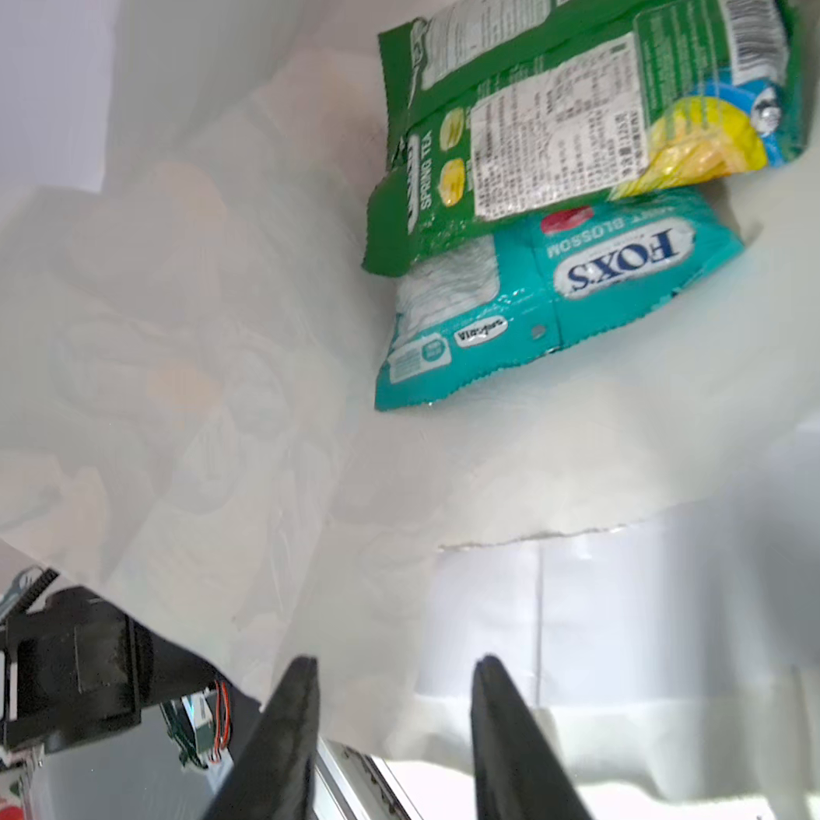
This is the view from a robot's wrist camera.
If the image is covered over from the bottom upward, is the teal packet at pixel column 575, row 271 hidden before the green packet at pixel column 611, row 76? yes
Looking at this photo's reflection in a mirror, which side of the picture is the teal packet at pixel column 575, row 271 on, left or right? left
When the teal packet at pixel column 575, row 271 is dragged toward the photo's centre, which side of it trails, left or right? right
